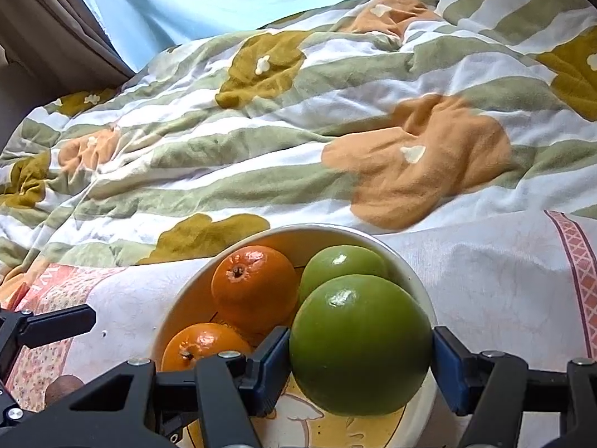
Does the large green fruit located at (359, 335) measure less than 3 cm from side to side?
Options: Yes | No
No
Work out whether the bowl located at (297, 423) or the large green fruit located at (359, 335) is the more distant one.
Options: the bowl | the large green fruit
the bowl
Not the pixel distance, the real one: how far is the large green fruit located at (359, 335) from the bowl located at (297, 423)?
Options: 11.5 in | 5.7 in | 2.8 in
5.7 in
